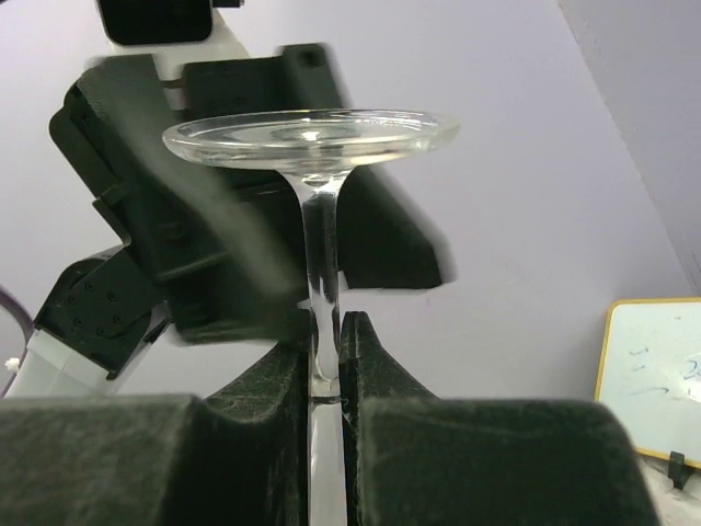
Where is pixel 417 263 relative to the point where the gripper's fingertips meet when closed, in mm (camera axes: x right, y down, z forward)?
(26, -19, -23)

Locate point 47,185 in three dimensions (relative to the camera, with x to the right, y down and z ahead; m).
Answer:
(-0.416, -0.108, 0.582)

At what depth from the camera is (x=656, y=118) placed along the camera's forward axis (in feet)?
1.836

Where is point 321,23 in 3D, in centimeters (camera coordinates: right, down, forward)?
(-4.2, -32.3, 57.3)

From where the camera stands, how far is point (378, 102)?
1.936 ft

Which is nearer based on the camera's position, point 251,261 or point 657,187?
point 251,261

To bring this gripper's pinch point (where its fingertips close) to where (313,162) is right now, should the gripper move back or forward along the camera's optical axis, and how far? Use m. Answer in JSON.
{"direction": "back", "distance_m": 0.045}

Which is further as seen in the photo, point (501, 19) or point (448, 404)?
point (501, 19)

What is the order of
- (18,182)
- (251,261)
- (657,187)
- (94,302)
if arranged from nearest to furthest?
(251,261) < (94,302) < (18,182) < (657,187)

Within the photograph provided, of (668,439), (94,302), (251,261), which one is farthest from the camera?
(668,439)

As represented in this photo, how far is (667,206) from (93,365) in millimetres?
737

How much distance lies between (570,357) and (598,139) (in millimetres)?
330

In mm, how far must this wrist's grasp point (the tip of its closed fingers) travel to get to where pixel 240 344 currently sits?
511

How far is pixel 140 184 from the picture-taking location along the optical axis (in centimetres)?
14.8

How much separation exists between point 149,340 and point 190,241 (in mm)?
154

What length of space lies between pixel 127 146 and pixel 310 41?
0.513m

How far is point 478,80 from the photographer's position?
595 millimetres

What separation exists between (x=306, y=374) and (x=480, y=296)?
0.584 meters

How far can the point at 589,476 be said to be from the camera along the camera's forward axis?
31 mm

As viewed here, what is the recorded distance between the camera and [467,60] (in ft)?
1.935

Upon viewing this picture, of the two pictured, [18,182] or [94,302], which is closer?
[94,302]

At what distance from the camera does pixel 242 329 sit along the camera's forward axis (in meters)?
0.120

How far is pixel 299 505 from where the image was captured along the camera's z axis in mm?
71

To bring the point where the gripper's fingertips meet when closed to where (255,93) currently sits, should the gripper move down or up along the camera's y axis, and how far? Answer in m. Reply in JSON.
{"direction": "up", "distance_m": 0.088}

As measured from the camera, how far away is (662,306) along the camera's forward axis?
0.596 m

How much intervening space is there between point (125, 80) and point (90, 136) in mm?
110

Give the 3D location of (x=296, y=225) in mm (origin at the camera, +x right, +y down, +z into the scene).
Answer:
(-22, -16, 171)
